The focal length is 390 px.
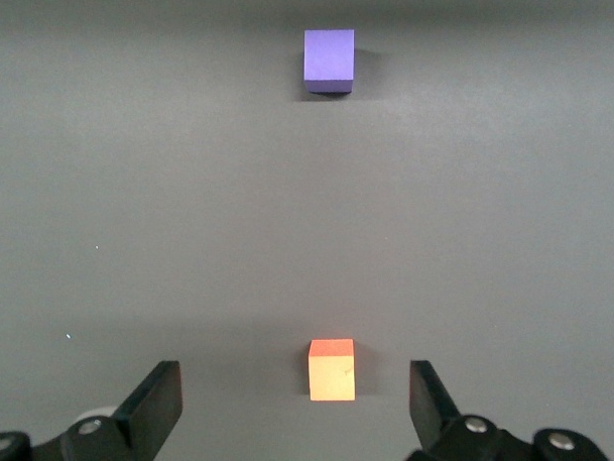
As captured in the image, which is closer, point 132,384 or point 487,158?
point 487,158

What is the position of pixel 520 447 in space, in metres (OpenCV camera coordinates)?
(0.057, 0.058, 0.102)

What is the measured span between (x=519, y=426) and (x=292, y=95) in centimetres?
58.6

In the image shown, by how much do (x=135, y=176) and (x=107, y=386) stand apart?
0.337m

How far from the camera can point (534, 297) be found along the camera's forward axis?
0.546 m

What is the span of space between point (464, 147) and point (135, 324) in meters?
0.551

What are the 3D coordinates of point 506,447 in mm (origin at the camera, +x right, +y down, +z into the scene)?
(52, 57, 100)

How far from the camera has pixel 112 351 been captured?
60.9 cm

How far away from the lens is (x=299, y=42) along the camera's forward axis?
1.772ft

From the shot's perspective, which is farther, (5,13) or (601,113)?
(5,13)

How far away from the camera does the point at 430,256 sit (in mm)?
553

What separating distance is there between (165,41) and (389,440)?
672 mm

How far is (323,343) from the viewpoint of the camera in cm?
56.4

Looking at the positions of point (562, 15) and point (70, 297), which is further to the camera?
point (70, 297)

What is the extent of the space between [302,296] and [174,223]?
21.8 centimetres

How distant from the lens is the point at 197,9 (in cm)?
54.7

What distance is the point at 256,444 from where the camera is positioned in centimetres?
60.3

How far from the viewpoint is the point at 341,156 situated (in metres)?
0.551

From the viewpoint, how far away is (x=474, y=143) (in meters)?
0.534

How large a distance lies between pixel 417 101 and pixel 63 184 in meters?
0.533

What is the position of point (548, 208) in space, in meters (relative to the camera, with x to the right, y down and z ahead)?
(0.336, -0.031, 0.533)
